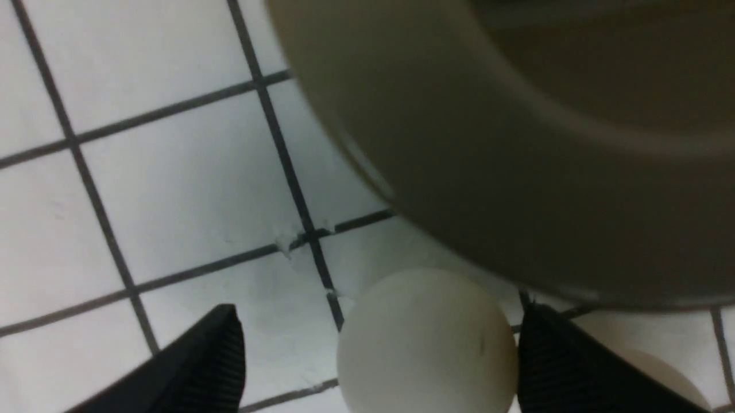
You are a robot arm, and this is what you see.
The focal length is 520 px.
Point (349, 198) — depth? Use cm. 13.1 cm
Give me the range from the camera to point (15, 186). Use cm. 13.0 cm
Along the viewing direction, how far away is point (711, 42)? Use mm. 125 mm
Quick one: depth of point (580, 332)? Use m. 0.101 m
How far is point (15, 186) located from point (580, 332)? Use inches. 5.3 in
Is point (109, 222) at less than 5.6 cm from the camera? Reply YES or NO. NO
